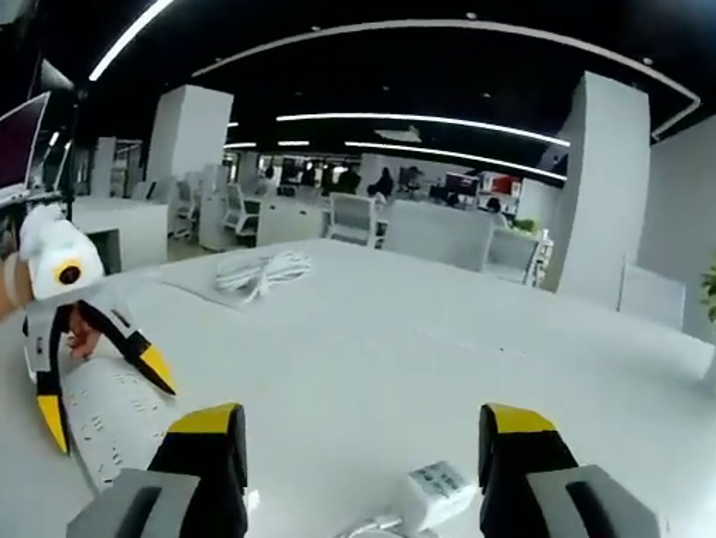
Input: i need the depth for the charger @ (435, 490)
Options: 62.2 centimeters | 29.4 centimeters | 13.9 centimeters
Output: 13.9 centimeters
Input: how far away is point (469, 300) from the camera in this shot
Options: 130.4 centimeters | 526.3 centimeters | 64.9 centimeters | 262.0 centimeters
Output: 64.9 centimeters
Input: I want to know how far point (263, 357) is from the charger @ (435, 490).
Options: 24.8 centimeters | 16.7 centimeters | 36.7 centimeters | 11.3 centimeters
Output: 24.8 centimeters
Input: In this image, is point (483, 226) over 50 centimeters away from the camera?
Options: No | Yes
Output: Yes
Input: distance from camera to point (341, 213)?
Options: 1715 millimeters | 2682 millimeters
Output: 2682 millimeters
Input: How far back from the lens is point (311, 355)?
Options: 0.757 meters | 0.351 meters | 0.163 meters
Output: 0.351 meters
